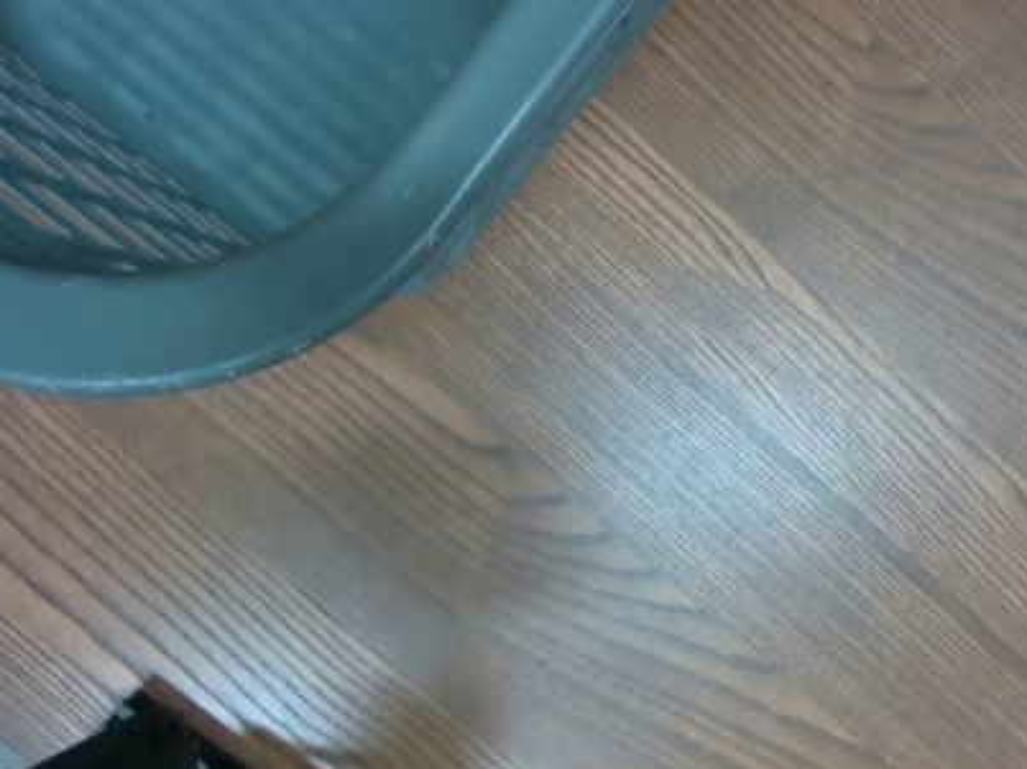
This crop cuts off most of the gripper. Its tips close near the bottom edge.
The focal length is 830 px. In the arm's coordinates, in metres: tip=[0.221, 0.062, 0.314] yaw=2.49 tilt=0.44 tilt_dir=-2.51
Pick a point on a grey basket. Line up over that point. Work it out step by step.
Grey basket: pixel (157, 180)
Going straight down, the gripper lands at: (529, 507)
Gap right in the image: about -0.173 m
Gap up in the image: about 0.152 m
Image right, in the arm's axes = (cos(yaw), sin(yaw)) = (cos(2.49), sin(2.49)) = (-0.795, 0.606)
Image up, in the arm's axes = (-sin(yaw), cos(yaw)) = (-0.606, -0.795)
Move = gap right * image right + gap up * image up = -0.173 * (-0.795, 0.606) + 0.152 * (-0.606, -0.795) = (0.045, -0.226) m
Target = tip + move = (0.221, 0.062) + (0.045, -0.226) = (0.266, -0.164) m
Length of the move = sqrt(0.045^2 + (-0.226)^2) = 0.230 m
Lined up to begin with (within 0.02 m)? 0.230 >= 0.02, so no
